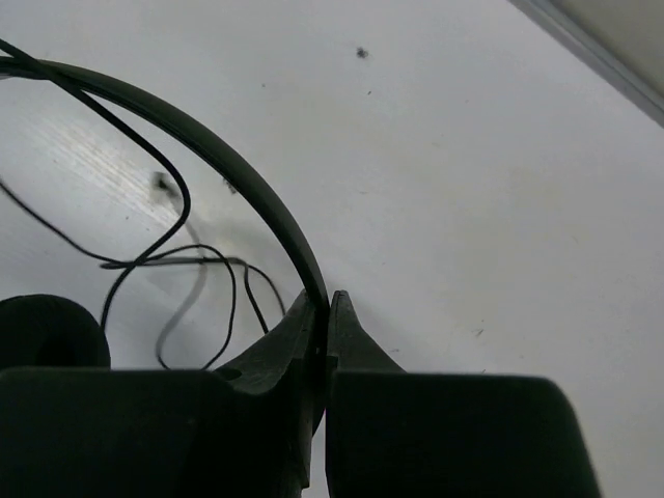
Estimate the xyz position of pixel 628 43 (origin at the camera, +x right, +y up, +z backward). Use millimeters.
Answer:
(302, 213, -423)

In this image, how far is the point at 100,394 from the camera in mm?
32

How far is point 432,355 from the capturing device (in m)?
0.364

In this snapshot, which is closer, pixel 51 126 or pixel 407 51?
pixel 51 126

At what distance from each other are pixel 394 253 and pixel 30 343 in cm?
26.8

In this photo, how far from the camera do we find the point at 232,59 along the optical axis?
35.2 cm

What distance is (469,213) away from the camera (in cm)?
38.0

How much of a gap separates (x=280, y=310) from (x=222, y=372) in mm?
274

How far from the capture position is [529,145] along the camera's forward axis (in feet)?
1.302

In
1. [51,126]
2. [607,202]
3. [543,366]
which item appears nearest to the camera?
[51,126]

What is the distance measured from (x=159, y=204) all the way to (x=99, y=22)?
0.527 ft

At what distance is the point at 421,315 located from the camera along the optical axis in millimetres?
365

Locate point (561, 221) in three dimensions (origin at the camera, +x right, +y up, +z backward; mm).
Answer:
(217, 24, -397)

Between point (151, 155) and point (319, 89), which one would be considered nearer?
point (151, 155)

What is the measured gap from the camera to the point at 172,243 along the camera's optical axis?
0.332 metres

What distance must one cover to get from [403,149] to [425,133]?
1.11 inches

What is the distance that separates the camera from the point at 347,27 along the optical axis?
14.66 inches

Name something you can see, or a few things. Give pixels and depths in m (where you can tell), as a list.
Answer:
- thin headband (229, 156): 0.116 m
- thin cable (187, 206)
